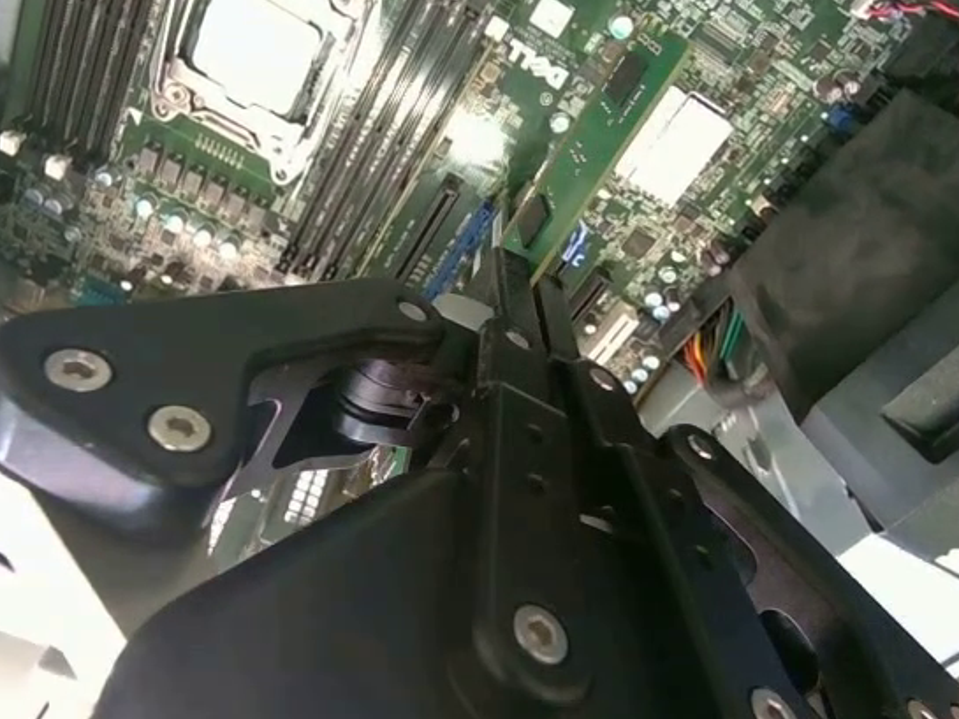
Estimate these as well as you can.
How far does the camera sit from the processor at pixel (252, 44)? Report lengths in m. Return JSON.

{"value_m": 0.274}

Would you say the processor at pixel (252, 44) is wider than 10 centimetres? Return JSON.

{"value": false}

